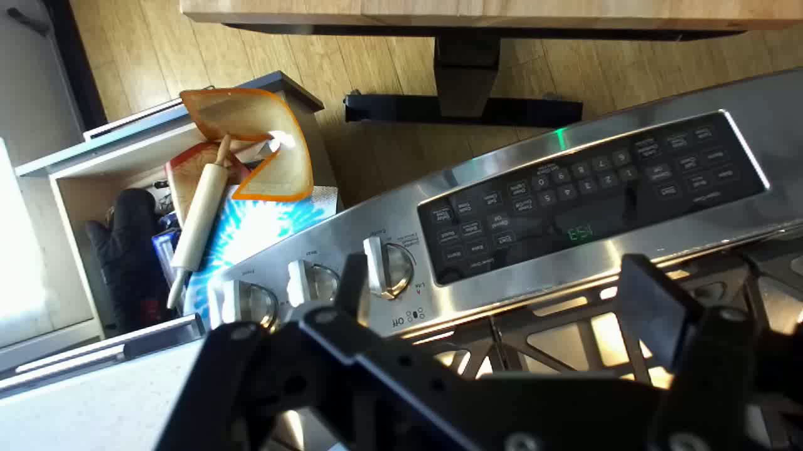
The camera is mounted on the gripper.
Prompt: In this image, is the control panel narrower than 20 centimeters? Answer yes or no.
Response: yes

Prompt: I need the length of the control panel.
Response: about 29.5 centimeters

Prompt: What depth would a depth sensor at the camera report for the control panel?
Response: about 42.6 centimeters

